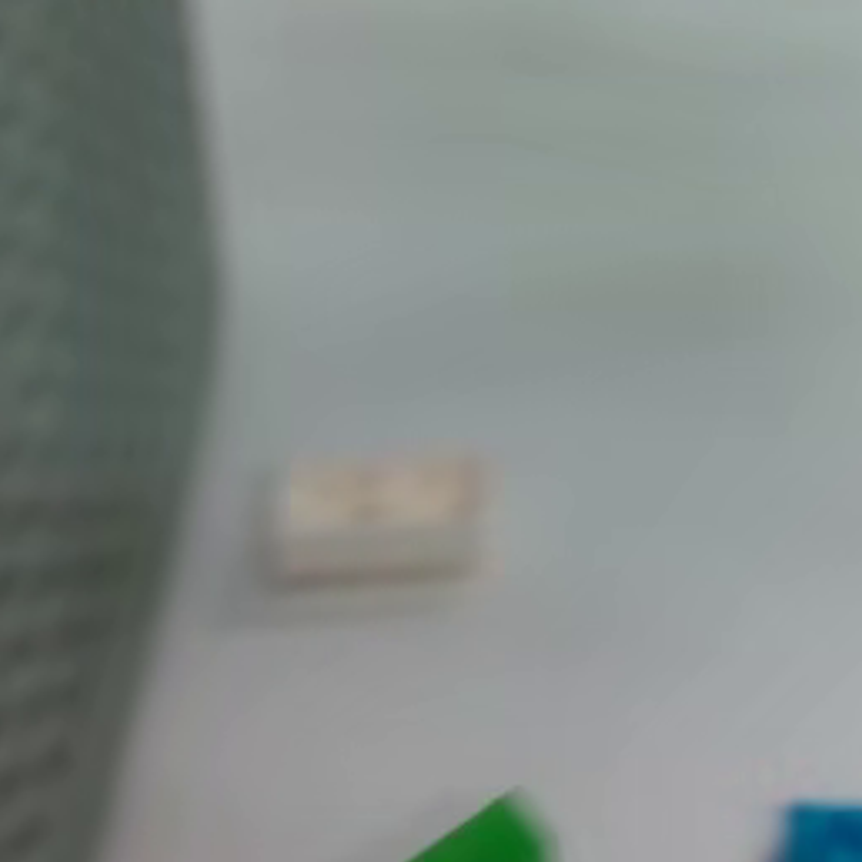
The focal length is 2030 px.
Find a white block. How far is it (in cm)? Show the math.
Location: (379, 516)
Endpoints: (367, 459), (374, 583)
Size in pixels = sqrt((374 - 367)**2 + (583 - 459)**2) = 124 px
Real size ~ 1.8 cm
Depth = focal length * real size / size in pixels = 2030 * 1.8 / 124 = 29.5 cm
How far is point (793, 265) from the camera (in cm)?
35.7
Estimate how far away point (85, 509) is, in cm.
25.0
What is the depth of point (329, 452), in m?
0.329
